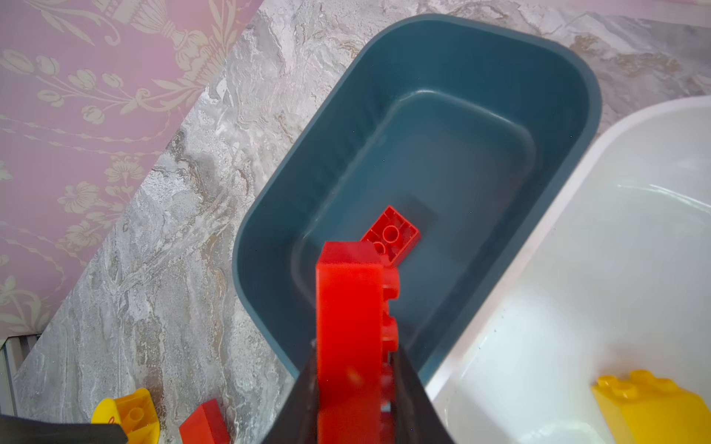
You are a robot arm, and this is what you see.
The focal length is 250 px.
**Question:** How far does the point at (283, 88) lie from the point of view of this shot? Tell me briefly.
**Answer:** About 12.6in from the camera.

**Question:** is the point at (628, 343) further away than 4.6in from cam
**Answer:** yes

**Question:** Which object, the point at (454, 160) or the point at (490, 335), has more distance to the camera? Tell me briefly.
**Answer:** The point at (454, 160), I'd say.

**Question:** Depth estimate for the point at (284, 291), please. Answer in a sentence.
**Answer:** I'd estimate 8.5in.

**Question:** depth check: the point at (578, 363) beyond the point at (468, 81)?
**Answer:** no

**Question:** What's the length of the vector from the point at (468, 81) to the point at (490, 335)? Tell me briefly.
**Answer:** Close to 7.2in.

